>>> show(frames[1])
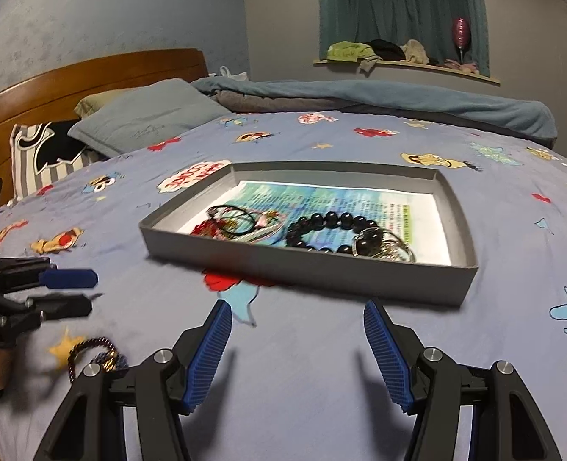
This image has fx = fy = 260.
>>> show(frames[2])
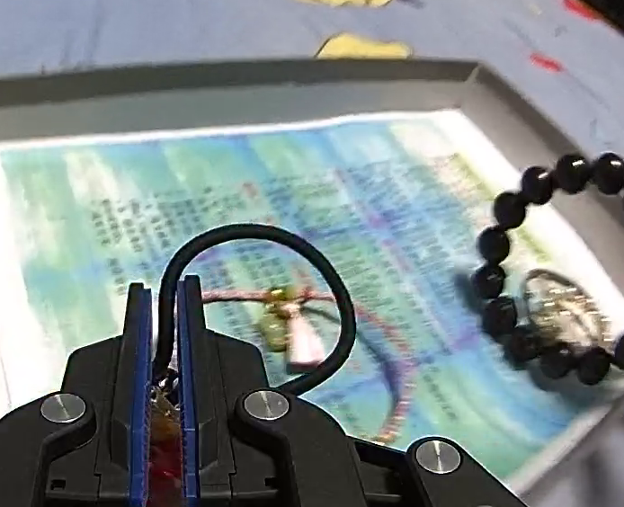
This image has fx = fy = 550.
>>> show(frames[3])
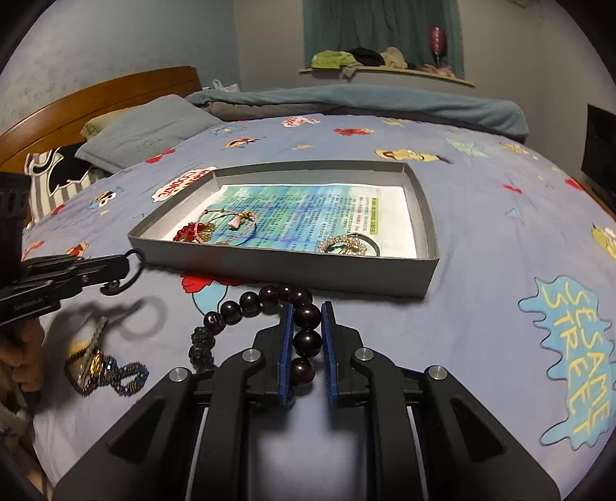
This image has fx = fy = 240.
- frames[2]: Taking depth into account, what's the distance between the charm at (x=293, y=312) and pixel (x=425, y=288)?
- About 0.063 m
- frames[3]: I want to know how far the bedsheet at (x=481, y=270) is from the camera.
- About 0.154 m
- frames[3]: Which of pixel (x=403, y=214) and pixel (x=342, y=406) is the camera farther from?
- Pixel (x=403, y=214)
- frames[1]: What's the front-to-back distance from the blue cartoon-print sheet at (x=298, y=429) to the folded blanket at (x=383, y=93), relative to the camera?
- About 0.847 m
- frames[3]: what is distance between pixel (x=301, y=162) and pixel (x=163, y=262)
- About 0.216 m
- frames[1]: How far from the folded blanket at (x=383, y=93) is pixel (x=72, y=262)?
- About 1.160 m
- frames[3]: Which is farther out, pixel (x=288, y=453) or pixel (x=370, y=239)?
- Pixel (x=370, y=239)
